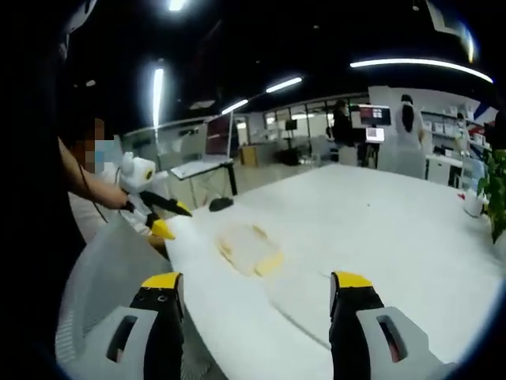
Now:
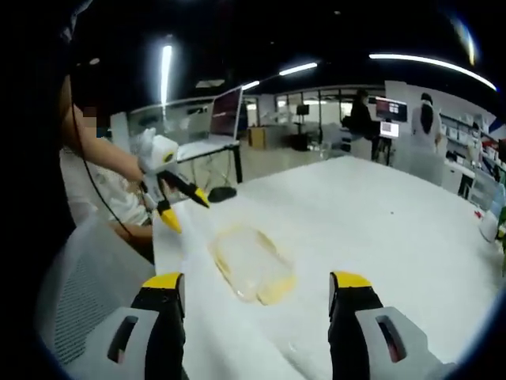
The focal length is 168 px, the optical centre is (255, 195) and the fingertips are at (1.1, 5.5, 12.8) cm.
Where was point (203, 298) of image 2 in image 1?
[212, 287]
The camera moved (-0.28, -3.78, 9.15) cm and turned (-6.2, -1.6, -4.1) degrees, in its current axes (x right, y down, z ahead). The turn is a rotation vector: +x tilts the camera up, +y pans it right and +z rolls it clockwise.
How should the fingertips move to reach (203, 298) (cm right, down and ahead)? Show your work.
Match in image 1: (212, 287)
Lens distortion: too large to triangulate
Depth by eye ≈ 22.2 cm
Right of the camera ≈ -8.4 cm
Down from the camera ≈ 16.6 cm
From the fingertips = (right, down, depth) − fingertips = (-8.4, 16.6, 22.2) − (1.1, 5.5, 12.8) = (-9.5, 11.1, 9.4) cm
Would closing now pinch that exact spot? no
